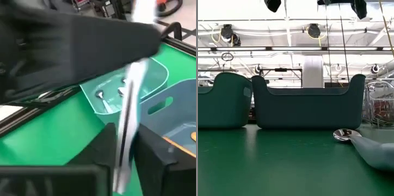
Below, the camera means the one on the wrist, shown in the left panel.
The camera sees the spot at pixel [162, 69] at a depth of 15.2in.
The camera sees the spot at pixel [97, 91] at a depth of 22.8in.
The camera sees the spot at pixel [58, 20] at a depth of 2.9in.
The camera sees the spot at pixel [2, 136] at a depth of 23.4in.
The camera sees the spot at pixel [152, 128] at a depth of 14.3in.
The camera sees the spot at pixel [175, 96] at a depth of 13.3in.
